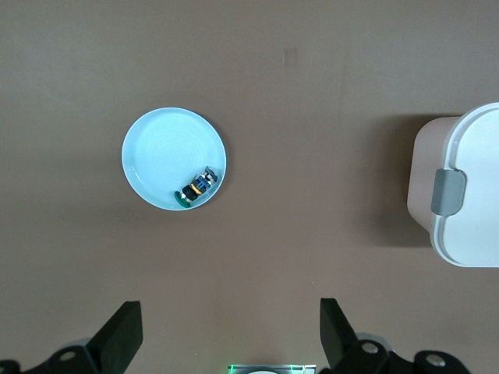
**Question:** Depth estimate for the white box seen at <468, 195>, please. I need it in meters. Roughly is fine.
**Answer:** It's about 0.41 m away.

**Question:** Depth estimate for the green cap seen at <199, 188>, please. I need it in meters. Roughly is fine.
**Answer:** It's about 0.53 m away.

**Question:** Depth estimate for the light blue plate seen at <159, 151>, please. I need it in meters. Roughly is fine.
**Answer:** It's about 0.55 m away.

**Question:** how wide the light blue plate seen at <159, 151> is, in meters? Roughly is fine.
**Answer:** Maybe 0.19 m.

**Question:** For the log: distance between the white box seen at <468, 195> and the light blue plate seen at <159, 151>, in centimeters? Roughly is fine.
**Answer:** About 49 cm.

